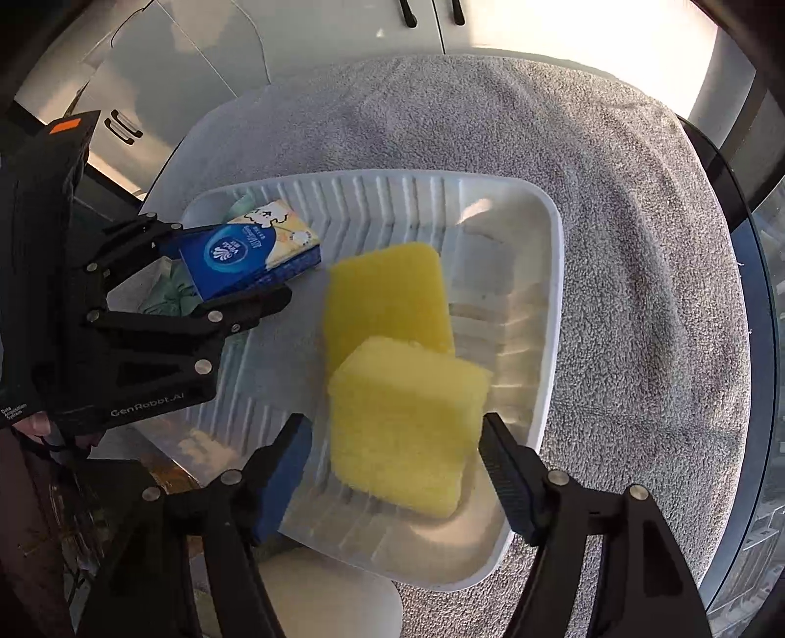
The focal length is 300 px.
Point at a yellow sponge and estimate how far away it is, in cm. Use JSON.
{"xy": [405, 404], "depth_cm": 9.9}
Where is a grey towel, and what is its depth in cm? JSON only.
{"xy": [636, 421], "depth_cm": 11.5}
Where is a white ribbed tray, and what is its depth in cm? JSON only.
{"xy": [503, 257], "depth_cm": 15.1}
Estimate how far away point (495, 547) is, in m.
0.094
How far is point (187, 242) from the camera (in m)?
0.142
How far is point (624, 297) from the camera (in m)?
0.130
